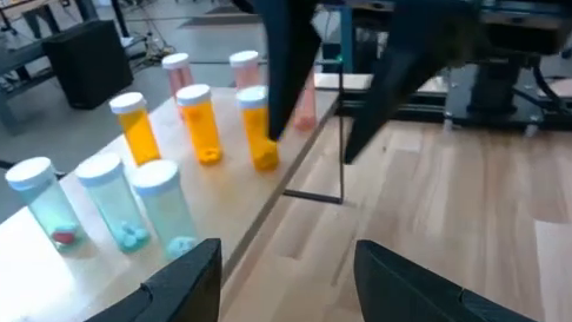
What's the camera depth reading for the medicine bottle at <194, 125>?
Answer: 304mm
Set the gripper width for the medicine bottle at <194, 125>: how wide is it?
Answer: 24mm
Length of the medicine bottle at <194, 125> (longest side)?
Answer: 65mm
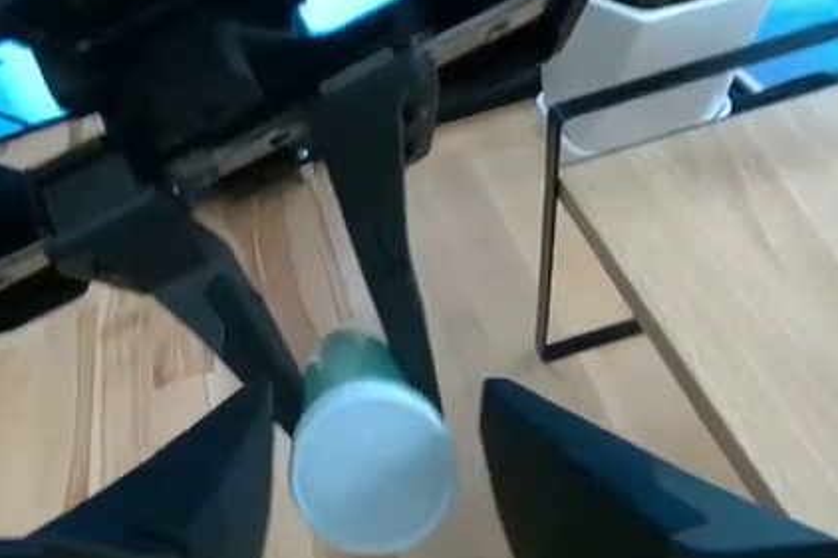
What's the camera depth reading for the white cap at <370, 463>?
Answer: 104mm
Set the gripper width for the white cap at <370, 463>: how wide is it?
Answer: 27mm
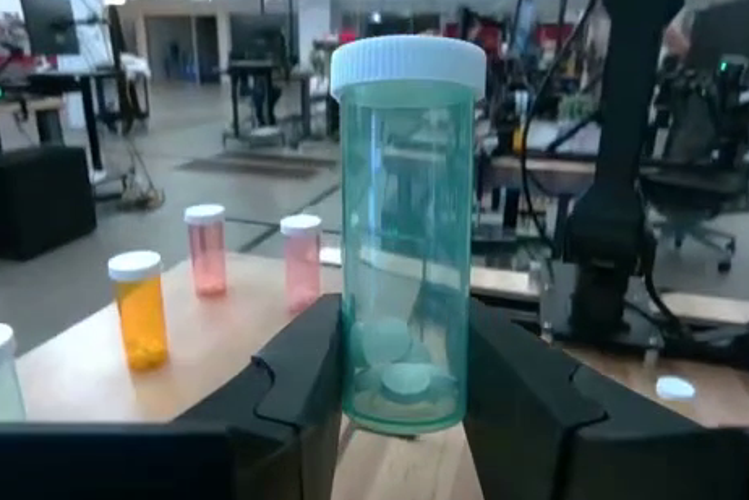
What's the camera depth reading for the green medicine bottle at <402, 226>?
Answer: 89mm
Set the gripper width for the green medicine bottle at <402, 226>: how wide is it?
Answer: 23mm
